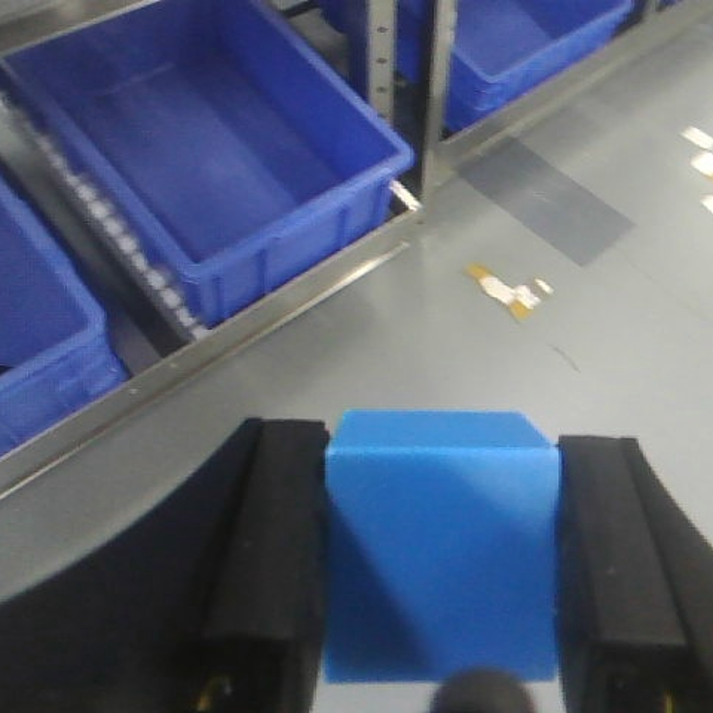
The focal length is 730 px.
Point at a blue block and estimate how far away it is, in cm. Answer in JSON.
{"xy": [441, 557], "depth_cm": 11.8}
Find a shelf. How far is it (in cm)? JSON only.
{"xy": [268, 315], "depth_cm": 107.8}
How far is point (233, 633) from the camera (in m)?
0.078
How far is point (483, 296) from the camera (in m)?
1.340
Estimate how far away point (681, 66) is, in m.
1.775
